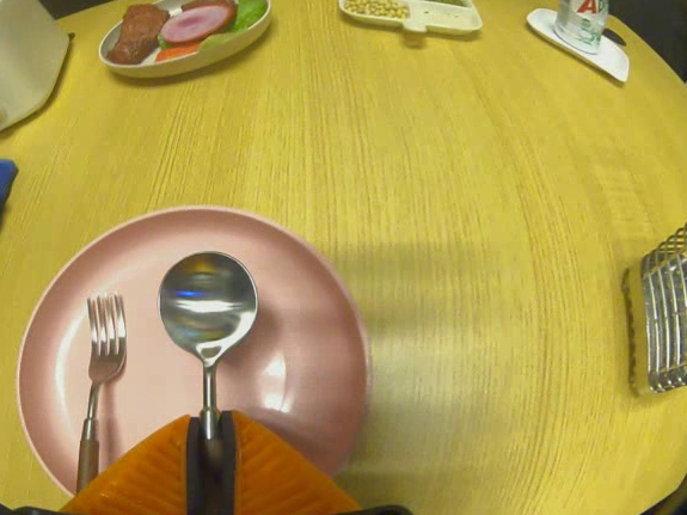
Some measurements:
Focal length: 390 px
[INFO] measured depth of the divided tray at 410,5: 352 millimeters
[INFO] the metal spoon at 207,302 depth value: 146 millimeters
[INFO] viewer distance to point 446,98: 299 millimeters
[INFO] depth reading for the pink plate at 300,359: 198 millimeters
